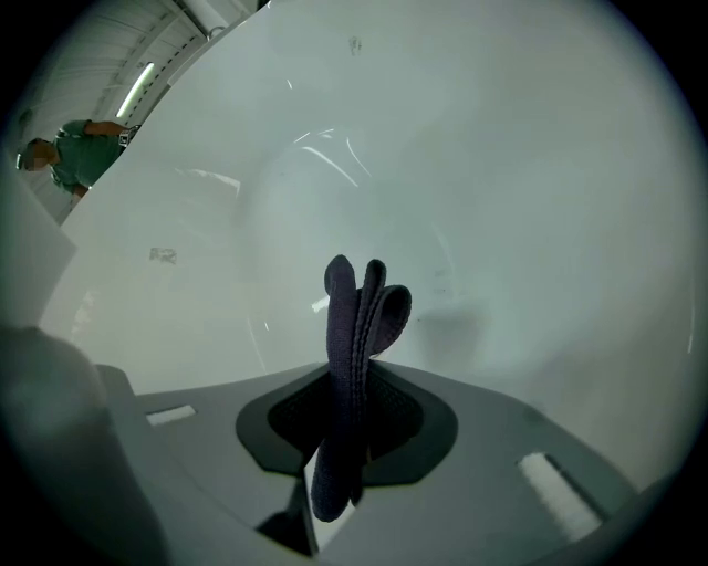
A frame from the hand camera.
> Need depth of the cloth at pixel (x=356, y=326) from the camera. [centimeters] Round it. Just the number.
10
> distance from camera to point (x=263, y=182) in centimeters? Round it. Just the number.
50
> farther from camera: point (x=222, y=226) or point (x=273, y=169)?
point (x=273, y=169)
> Okay, point (x=269, y=332) versus point (x=221, y=150): which one's closer to the camera?
point (x=269, y=332)
> How far off is point (x=325, y=171) from whoever took this picture in centimeters? Round it. Just the number.
37
> Could you check if point (x=240, y=236) is closer to the camera than 90 cm? True or false?
true
